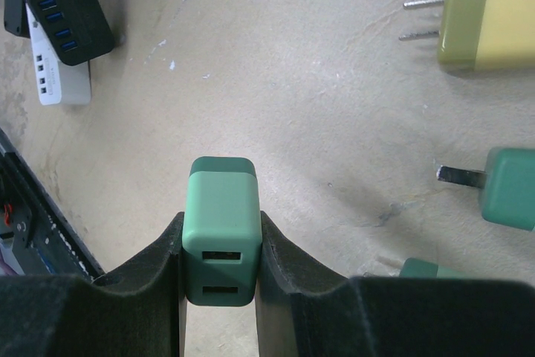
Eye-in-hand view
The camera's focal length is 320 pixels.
Which direction, left or right, must x grow across the image so that the green USB adapter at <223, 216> gets a larger x than the yellow plug at <485, 35>?
Options: left | right
-> left
When the green plug at <505, 182> is dragged toward the photo's centre, which side of it trails, right or left?
Options: left | right
-> right
If you average the pixel positions of the yellow plug at <485, 35> and the green USB adapter, is the result to the left or right of the green USB adapter?
Options: right | left
-> right
To slide the green plug at <505, 182> toward the centre of the photo, which side of it should I push, right or left?
Options: right | left
-> right
In standard image coordinates, where y grows downward, which of the green USB adapter or the yellow plug at <485, 35> has the larger y value?
Options: the green USB adapter | the yellow plug
-> the green USB adapter
